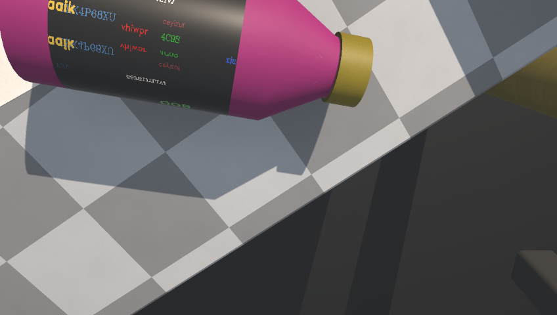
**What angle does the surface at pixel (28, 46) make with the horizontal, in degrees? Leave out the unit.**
21

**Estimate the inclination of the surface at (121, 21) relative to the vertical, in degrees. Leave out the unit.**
81

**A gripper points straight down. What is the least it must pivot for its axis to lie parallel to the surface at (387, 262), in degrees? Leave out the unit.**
90

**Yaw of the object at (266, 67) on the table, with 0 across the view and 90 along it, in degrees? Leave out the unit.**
11

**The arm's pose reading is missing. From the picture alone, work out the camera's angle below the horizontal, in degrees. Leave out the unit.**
69

